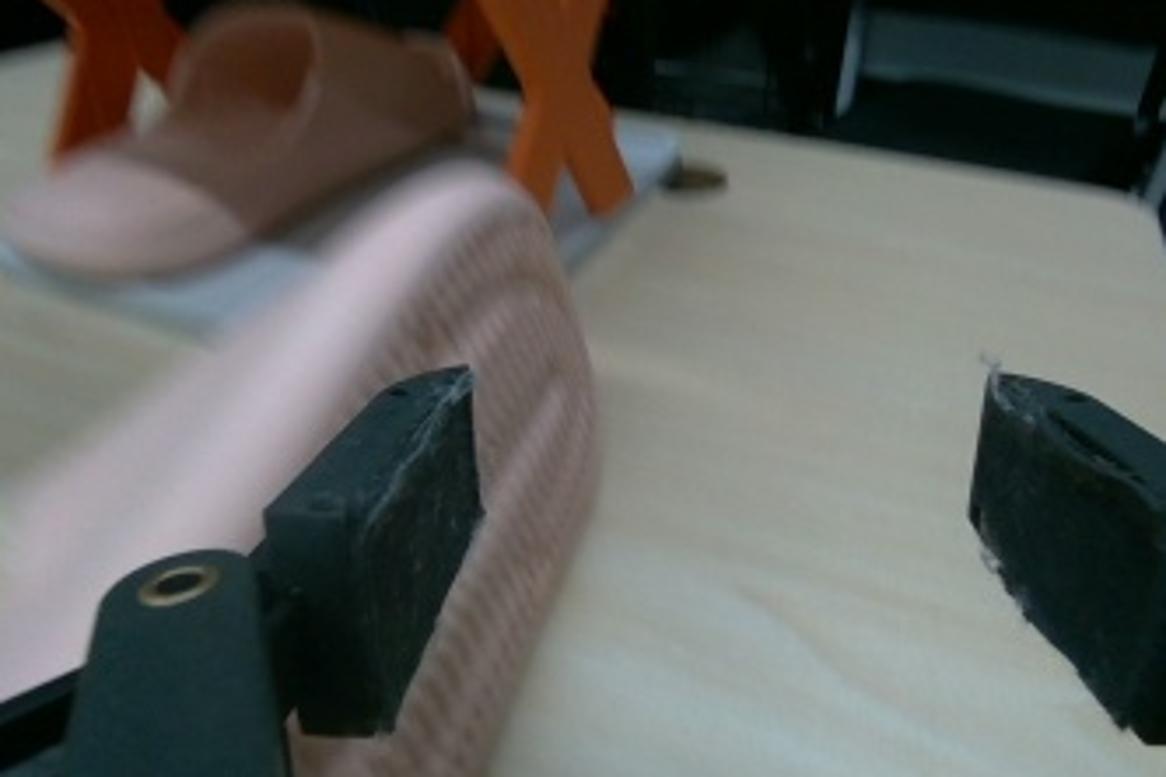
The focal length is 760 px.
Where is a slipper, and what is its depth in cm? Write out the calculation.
Position in the image: (316, 96)
Endpoints: (12, 245), (408, 35)
Apparent size = √((408 - 12)² + (245 - 35)²) = 448 px
True size ≈ 21.3 cm
Depth = focal length × true size / apparent size = 760 × 21.3 / 448 = 36.1 cm
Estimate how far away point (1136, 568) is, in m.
0.068
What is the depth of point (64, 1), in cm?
33.2
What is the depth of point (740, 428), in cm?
26.4
